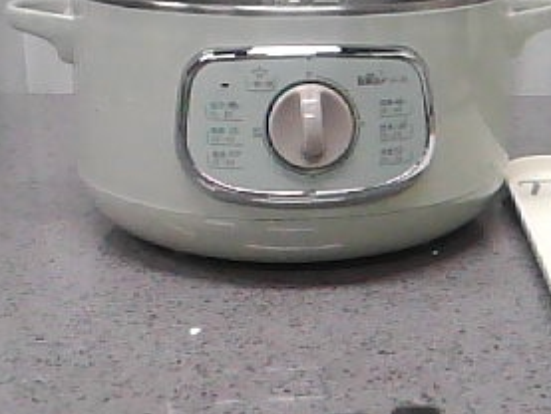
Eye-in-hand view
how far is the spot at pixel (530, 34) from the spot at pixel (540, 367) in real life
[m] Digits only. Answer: 0.213
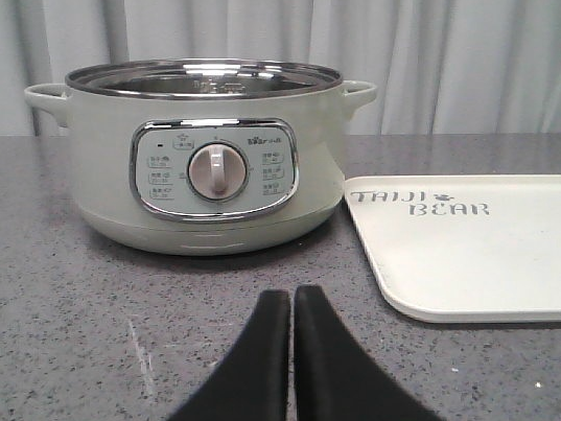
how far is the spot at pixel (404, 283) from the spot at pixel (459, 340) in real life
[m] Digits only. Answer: 0.059
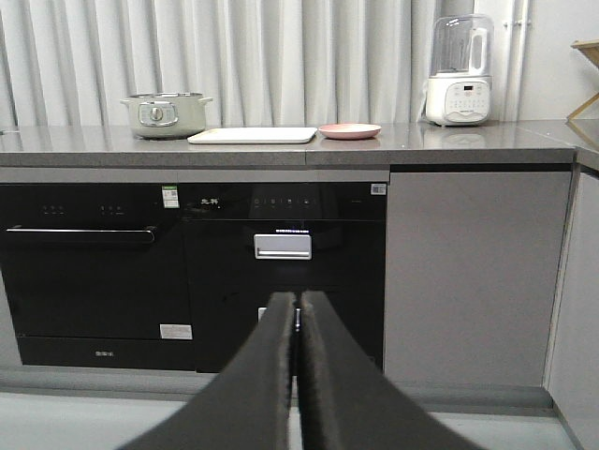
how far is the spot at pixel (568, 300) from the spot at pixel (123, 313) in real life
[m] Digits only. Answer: 1.264
